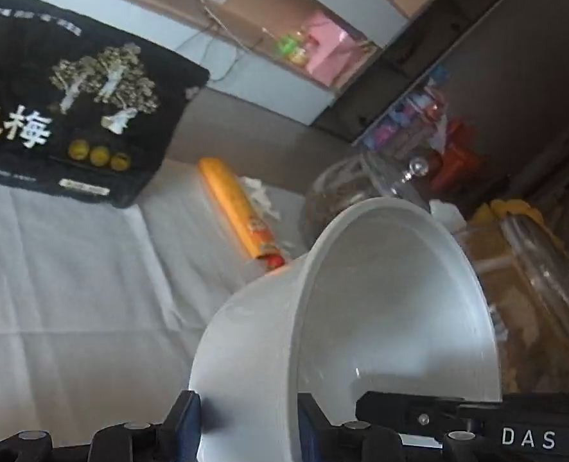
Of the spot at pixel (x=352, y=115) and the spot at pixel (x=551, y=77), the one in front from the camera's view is the spot at pixel (x=352, y=115).
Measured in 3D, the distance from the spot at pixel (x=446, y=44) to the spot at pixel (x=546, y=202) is three hundred sixteen centimetres.
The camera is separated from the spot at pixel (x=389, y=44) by two hundred twenty-nine centimetres.
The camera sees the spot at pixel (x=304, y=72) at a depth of two hundred twelve centimetres.
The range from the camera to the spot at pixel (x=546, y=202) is four hundred eighty centimetres.
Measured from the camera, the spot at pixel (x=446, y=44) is two hundred forty-five centimetres away.
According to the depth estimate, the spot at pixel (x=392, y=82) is two hundred fifty-five centimetres from the camera.
